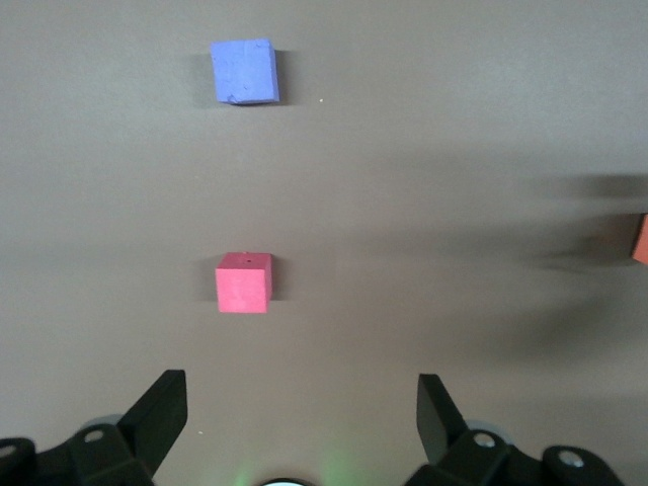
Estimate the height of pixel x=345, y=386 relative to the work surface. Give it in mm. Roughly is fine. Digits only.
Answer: 0
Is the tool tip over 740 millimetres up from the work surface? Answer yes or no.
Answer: No.
